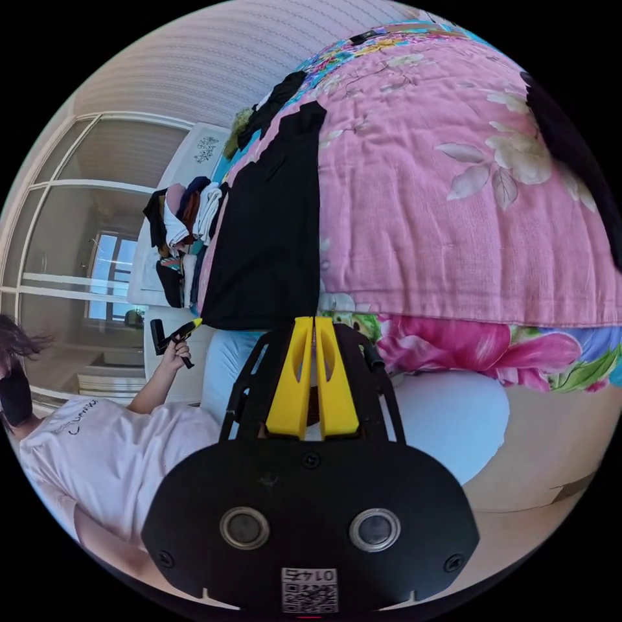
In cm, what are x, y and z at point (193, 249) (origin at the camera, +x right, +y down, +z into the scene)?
(-74.6, -43.0, 94.5)

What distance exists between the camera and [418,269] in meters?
0.159

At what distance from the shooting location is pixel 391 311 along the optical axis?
0.642 feet

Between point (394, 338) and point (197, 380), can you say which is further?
point (197, 380)

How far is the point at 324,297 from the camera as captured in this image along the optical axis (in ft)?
0.844

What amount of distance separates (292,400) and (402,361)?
0.185m

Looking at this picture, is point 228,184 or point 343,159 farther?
point 228,184

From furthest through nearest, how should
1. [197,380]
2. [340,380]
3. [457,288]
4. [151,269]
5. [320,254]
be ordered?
[197,380] > [151,269] > [320,254] > [457,288] > [340,380]

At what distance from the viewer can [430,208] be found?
13.8 cm

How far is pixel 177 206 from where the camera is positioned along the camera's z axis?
2.161ft

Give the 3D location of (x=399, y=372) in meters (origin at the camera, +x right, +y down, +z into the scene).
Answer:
(0.119, 0.075, 0.229)

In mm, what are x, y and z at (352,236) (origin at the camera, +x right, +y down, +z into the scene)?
(49, -103, 213)

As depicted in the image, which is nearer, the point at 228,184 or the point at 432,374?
the point at 432,374

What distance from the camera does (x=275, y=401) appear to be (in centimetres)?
6.7

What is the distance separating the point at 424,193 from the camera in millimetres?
140

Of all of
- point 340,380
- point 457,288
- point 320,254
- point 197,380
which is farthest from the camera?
point 197,380

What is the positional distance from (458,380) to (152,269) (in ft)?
5.761

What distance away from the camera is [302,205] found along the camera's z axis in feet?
0.899

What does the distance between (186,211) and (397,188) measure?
988 millimetres

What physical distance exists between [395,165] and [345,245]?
12.3 cm

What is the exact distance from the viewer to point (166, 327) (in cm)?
129.7

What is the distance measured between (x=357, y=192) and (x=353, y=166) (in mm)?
56

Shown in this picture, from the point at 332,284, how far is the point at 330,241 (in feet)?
0.201
